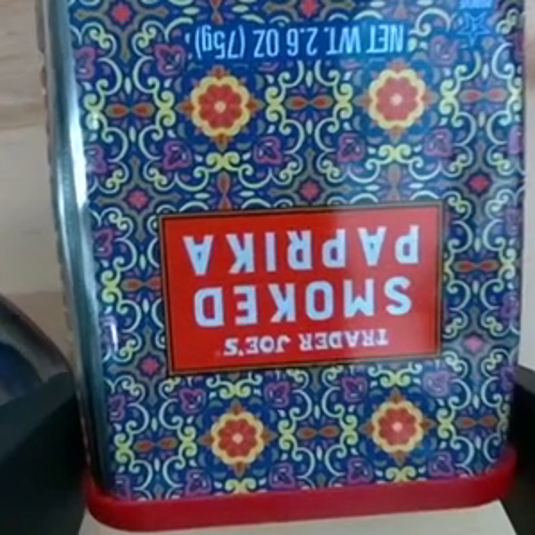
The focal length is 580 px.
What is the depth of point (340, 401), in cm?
8.1
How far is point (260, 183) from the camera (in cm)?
7.6
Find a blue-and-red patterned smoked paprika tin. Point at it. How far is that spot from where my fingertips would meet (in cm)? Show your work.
Where the fingertips would meet: at (301, 391), depth ≈ 10.9 cm
Blue-and-red patterned smoked paprika tin: at (287, 104), depth ≈ 7.5 cm
Ahead = object depth − fingertip depth = 7.5 − 10.9 = -3.4 cm
Right of the fingertips ≈ -0.5 cm
Down from the fingertips ≈ -4.3 cm
Distance = √(ahead² + right² + down²) = √((-3.4)² + (-0.5)² + (-4.3)²) = 5.5 cm
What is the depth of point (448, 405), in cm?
8.2
